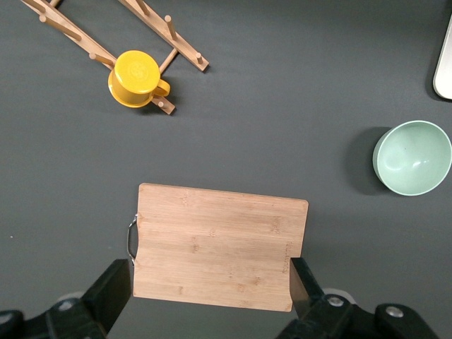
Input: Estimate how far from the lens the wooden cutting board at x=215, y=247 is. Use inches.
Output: It's 21 inches away.
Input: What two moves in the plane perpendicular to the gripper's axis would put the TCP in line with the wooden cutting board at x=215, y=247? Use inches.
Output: You'd move 1 inch to the left and 5 inches down.
